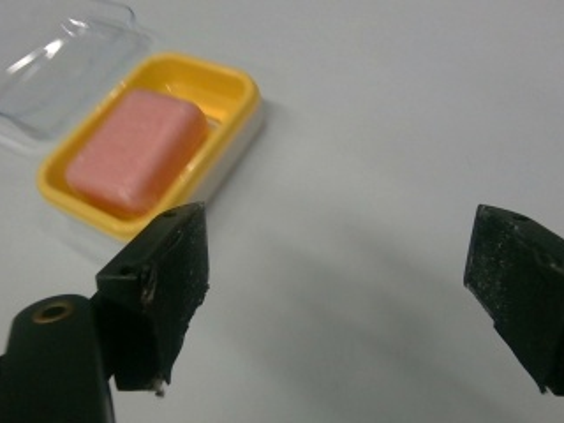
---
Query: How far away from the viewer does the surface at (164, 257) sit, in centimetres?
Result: 7.4 centimeters
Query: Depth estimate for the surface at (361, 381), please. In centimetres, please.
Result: 18.3 centimeters
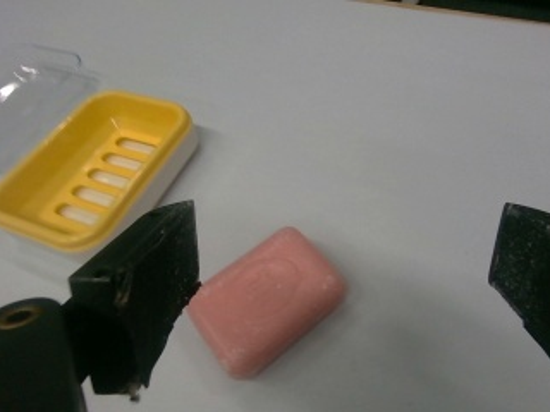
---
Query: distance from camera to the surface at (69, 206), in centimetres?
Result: 27.6 centimeters
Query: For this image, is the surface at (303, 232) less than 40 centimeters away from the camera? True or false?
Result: true
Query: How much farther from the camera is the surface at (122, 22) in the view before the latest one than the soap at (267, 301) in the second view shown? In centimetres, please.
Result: 16.4 centimeters
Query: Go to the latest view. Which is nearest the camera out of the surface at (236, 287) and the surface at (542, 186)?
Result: the surface at (236, 287)
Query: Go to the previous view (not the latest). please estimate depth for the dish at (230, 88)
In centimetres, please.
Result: 25.7 centimeters
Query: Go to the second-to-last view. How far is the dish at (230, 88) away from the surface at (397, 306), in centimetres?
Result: 17.2 centimeters
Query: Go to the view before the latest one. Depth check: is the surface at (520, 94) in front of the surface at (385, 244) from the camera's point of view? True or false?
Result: false
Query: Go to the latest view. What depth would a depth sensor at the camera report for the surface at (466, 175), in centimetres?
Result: 25.9 centimeters
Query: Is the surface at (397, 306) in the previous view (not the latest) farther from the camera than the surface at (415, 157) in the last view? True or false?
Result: false
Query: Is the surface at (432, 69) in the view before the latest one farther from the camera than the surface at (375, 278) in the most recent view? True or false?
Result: true
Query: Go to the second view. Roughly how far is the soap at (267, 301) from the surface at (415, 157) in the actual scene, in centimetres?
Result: 16.2 centimeters
